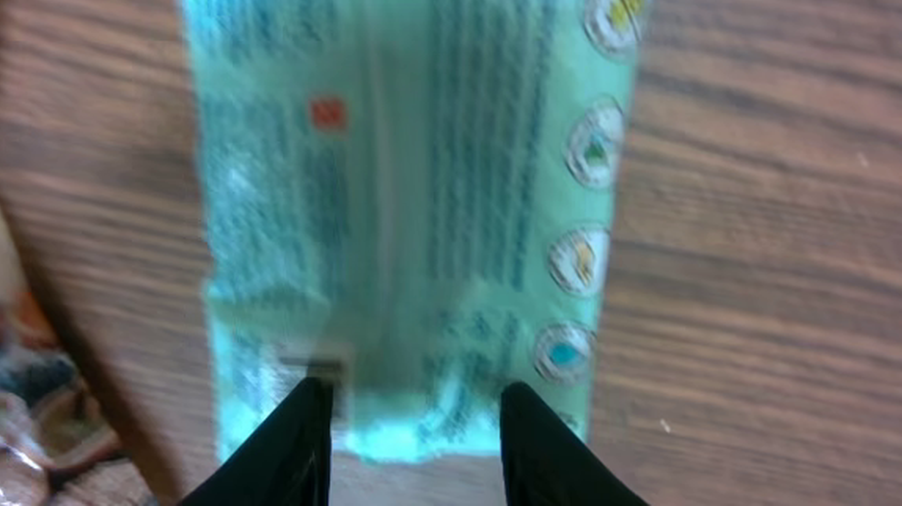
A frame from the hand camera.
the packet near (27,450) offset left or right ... 3 inches to the left
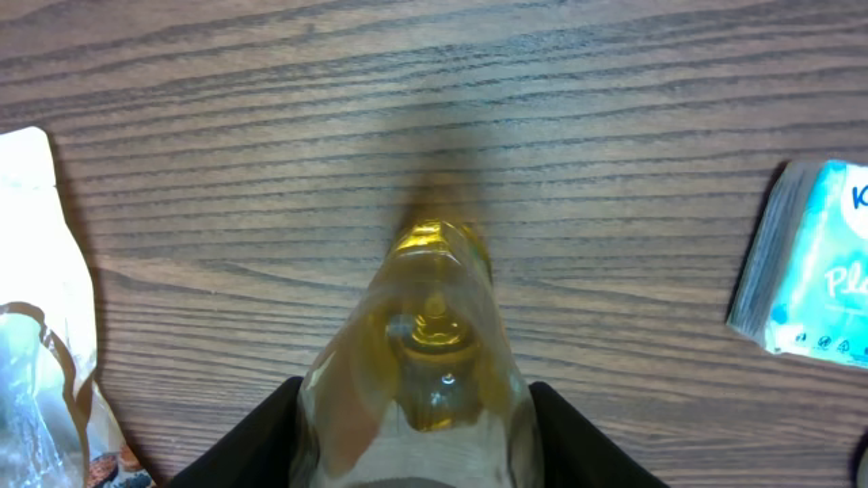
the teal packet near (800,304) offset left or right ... 5 inches to the right
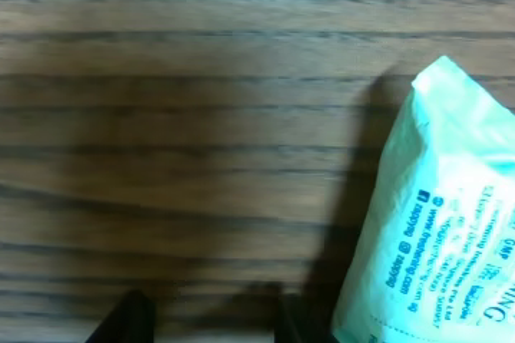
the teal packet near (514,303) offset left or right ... 2 inches to the right
